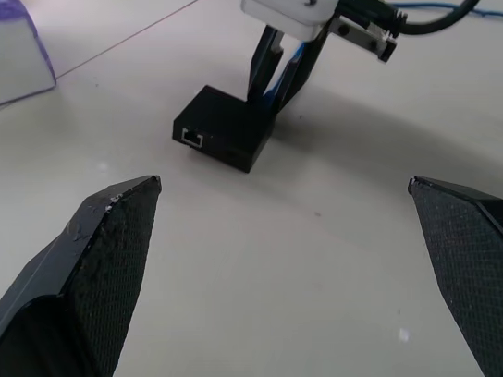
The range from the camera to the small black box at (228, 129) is 218 mm.
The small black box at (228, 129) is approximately 54 mm in width.
